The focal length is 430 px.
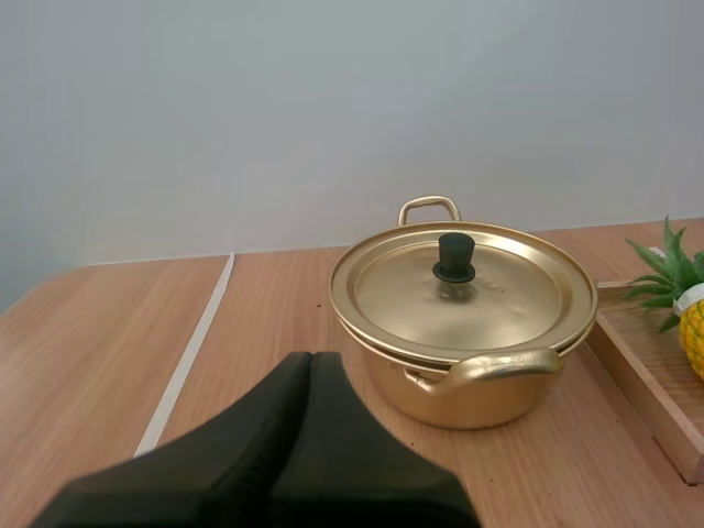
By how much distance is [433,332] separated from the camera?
0.794 feet

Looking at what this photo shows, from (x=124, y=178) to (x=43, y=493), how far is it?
31.3 cm

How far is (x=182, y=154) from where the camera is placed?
17.52 inches

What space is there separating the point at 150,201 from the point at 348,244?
0.226 m

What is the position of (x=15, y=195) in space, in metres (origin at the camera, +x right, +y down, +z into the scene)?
(-0.376, -0.074, 0.463)

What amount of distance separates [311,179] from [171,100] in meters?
0.157

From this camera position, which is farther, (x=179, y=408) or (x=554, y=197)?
(x=554, y=197)

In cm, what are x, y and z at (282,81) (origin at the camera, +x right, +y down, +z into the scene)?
(-7.5, -17.5, 41.1)

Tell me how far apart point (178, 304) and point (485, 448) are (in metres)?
0.311

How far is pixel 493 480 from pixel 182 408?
211 millimetres

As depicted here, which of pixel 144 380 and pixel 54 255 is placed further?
pixel 54 255

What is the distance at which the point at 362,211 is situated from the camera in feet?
1.586

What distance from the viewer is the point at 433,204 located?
36.9cm

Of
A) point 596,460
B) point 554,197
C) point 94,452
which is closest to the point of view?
point 596,460

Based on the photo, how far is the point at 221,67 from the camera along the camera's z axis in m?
0.403

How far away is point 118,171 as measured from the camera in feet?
1.484

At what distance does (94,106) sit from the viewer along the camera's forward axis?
16.42 inches

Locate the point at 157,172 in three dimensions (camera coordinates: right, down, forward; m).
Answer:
(-0.216, -0.097, 0.454)

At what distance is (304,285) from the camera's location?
431mm

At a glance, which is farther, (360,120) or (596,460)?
(360,120)

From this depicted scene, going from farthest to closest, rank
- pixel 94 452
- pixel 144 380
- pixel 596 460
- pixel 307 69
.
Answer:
pixel 307 69
pixel 144 380
pixel 94 452
pixel 596 460

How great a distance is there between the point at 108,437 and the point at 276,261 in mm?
243

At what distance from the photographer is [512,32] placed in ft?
1.289
